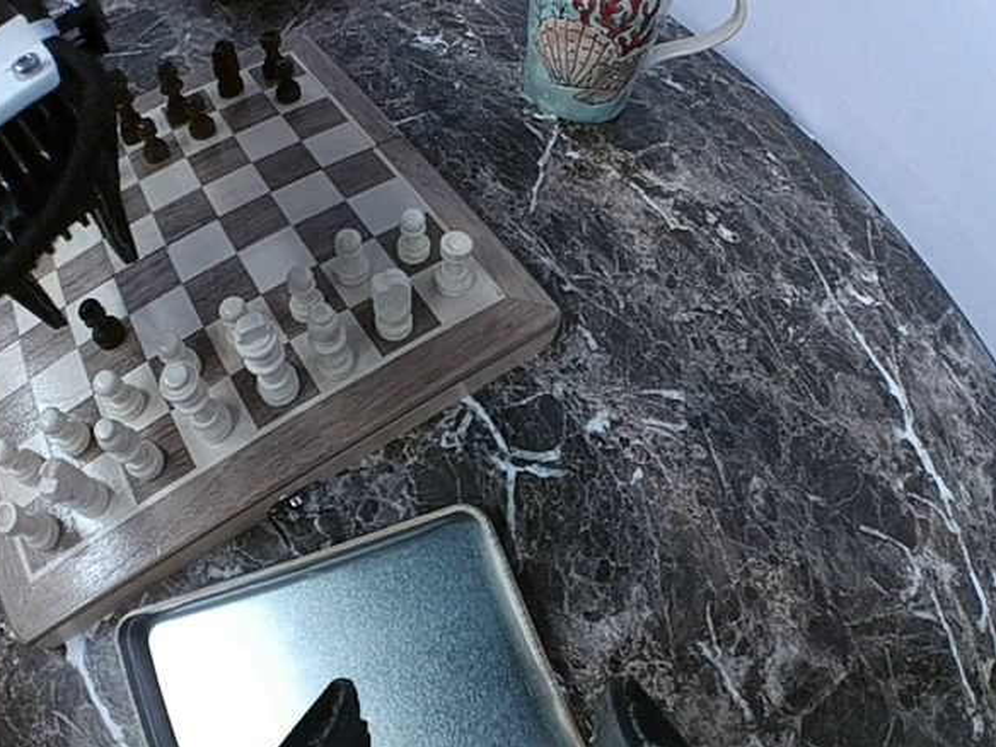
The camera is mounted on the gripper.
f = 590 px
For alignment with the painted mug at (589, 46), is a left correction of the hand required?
No.
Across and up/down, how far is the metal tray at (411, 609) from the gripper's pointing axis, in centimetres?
Left 2.9 cm, down 8.5 cm.
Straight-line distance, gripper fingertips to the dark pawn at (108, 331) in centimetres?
23.3 cm.
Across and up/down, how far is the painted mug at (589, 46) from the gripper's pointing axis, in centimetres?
Right 6.3 cm, up 15.4 cm.
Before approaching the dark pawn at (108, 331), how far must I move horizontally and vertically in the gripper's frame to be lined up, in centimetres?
Left 17.0 cm, up 2.2 cm.
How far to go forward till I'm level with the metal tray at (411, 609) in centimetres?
11.0 cm.
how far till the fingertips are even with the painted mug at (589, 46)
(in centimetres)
30.1 cm.
